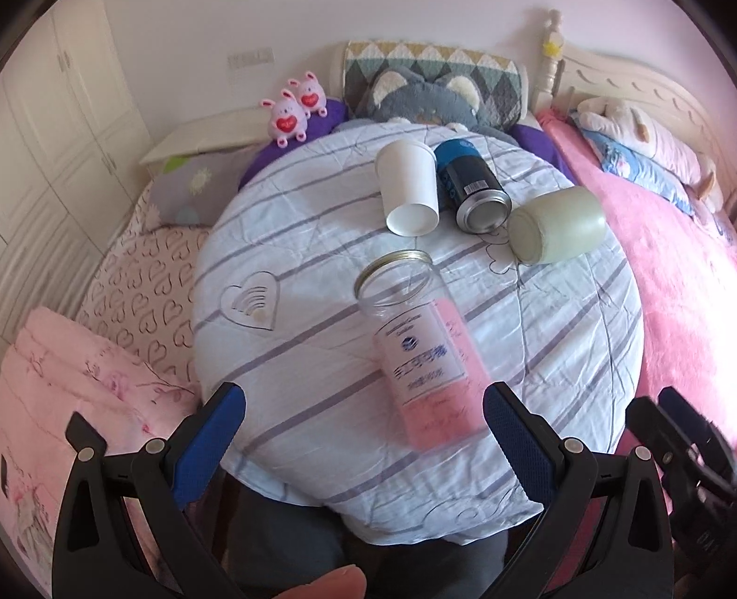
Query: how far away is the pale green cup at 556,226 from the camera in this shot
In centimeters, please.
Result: Approx. 22.9 cm
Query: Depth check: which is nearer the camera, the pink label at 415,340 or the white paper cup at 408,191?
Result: The pink label
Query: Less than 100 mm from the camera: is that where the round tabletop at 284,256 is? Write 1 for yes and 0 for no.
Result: 0
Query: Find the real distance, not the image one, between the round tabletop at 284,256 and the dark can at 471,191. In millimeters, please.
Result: Approx. 202 mm
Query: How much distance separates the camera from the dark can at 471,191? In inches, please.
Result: Approx. 10.2 in
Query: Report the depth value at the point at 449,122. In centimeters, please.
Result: Approx. 78.2 cm
